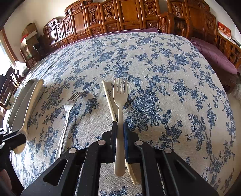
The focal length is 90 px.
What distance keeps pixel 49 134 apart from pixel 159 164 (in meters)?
0.203

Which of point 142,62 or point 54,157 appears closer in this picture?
point 54,157

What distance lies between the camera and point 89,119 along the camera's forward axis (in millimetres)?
151

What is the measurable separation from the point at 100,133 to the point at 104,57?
23.2 cm

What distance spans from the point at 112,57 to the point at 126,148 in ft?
0.831

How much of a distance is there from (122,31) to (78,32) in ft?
2.300

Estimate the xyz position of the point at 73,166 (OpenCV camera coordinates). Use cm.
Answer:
(-3.4, 4.7, 4.9)

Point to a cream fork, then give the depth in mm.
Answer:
[120,96], 156 mm

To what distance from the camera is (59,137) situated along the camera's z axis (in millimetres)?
139

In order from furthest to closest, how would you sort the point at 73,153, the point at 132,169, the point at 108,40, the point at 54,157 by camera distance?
the point at 108,40 > the point at 54,157 > the point at 132,169 > the point at 73,153

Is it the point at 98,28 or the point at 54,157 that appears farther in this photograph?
the point at 98,28

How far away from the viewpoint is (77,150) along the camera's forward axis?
6.5 cm

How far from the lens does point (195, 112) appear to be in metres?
0.119

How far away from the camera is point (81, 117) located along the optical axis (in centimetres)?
15.6

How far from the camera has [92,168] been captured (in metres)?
0.049

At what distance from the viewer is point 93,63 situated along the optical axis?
25.7 cm

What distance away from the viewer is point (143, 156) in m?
0.062

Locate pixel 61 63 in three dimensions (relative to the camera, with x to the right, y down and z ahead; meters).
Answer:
(-0.263, -0.170, 0.333)
